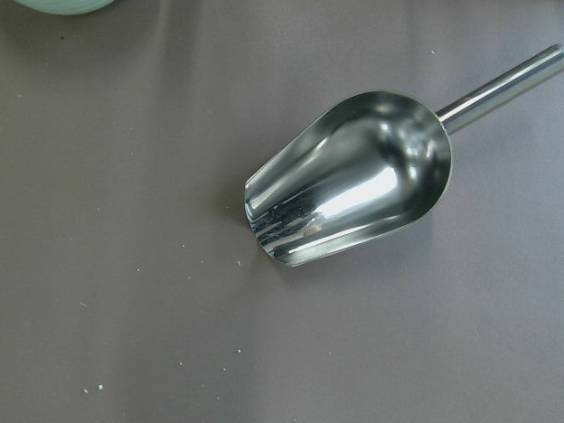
1. Find the depth of the surface at (381,281). Use a full sentence.
The surface at (381,281) sits 12.1in from the camera.
2. Find the distance between the metal scoop at (357,177) and the camera. Use a full sentence.
The metal scoop at (357,177) is at a depth of 11.5in.
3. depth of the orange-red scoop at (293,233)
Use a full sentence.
I can't tell, because I don't see any orange-red scoop.
4. How far does the surface at (367,154) lie from the point of view of this shot? Use a full sentence.
Along the camera's viewing axis, the surface at (367,154) is 11.4in out.
